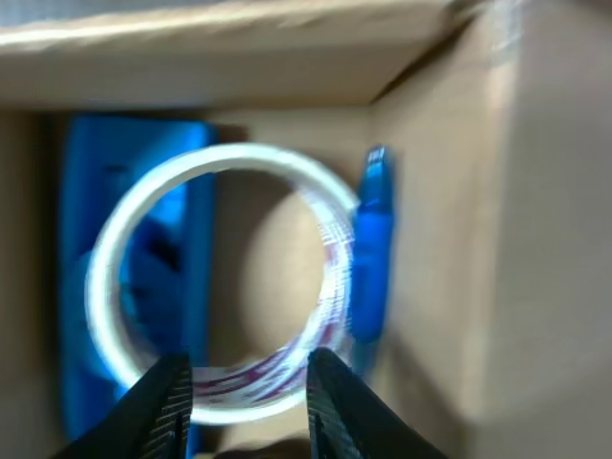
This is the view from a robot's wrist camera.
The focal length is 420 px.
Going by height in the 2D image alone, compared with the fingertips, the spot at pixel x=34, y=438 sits lower.
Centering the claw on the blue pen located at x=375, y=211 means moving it 3 cm to the right and 3 cm up.
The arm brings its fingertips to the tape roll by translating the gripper 0 cm to the left, 4 cm down and 3 cm forward.
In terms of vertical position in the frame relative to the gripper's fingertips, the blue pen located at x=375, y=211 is further up.
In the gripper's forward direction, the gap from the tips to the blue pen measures 3 cm.
